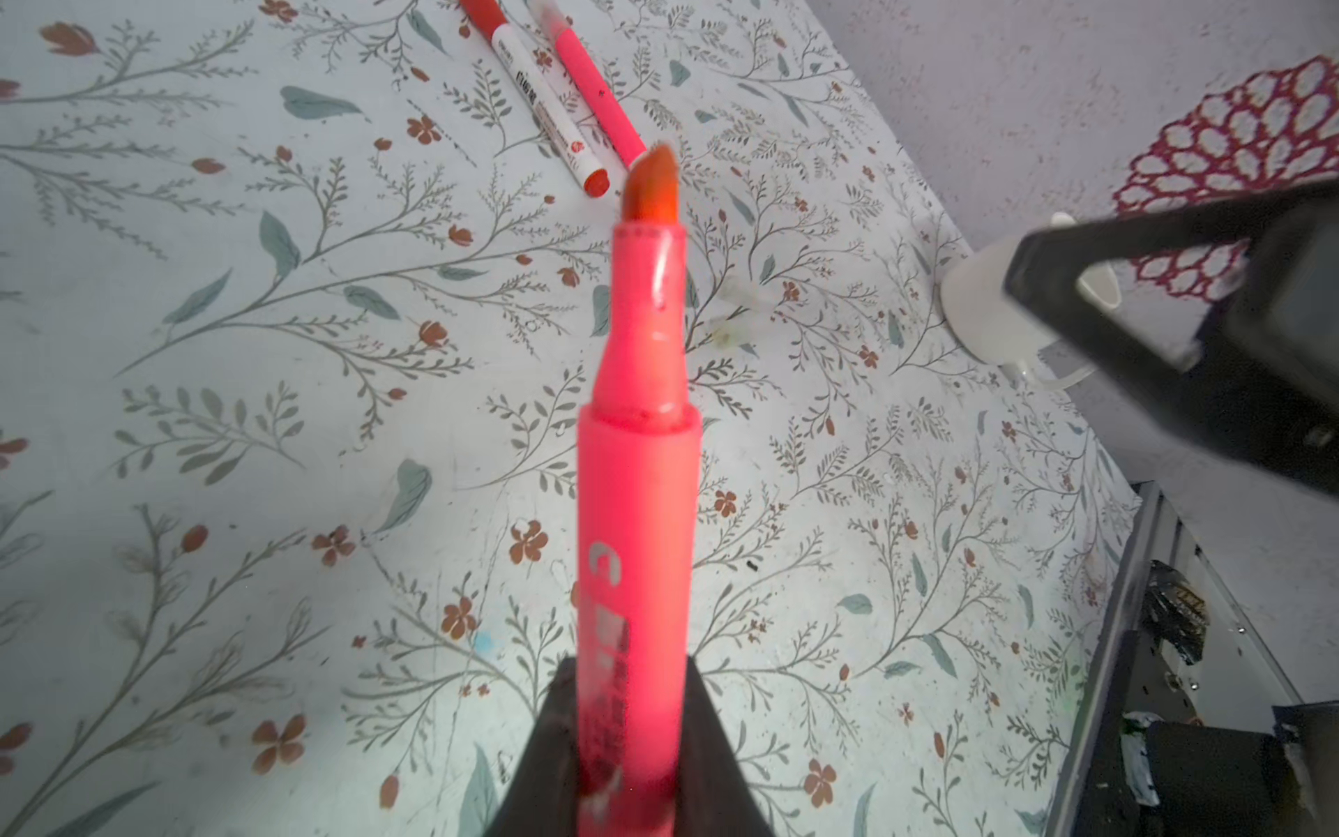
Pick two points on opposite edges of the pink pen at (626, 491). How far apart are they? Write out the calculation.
Real span ≈ 1.4 cm
Opposite edges: (578, 491), (698, 493)
Span in the image = √((698 − 578)² + (493 − 491)²) = 120 px
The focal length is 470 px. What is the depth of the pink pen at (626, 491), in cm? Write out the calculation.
Distance = focal length × real span / span in the image = 470 × 1.4 / 120 = 5.5 cm
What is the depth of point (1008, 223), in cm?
50.7
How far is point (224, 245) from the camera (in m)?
0.18
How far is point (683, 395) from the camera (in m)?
0.05
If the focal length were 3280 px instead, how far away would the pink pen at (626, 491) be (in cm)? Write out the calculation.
Distance = focal length × real span / span in the image = 3280 × 1.4 / 120 = 38.3 cm
